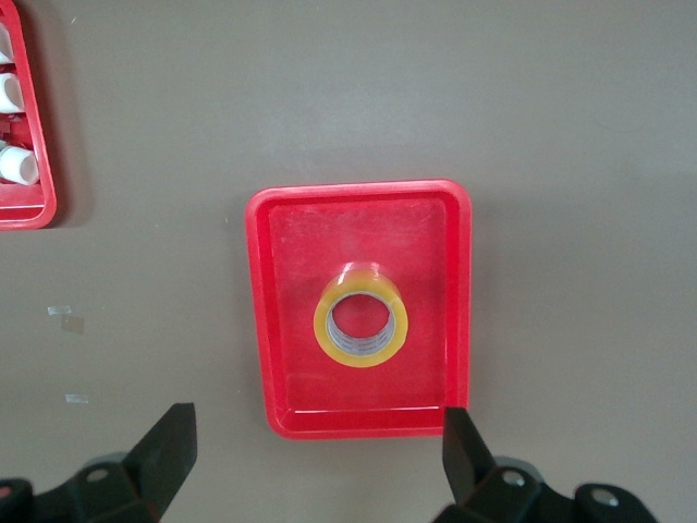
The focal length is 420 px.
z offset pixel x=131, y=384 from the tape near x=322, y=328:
8.3 cm.
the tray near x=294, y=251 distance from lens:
53.2 cm.
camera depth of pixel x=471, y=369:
56.3 cm.
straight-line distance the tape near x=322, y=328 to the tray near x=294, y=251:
10.5 cm.
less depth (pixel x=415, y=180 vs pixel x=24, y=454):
Pixel x=415, y=180.
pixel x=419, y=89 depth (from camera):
48.5 cm.
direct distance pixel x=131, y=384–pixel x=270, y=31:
49.4 cm.
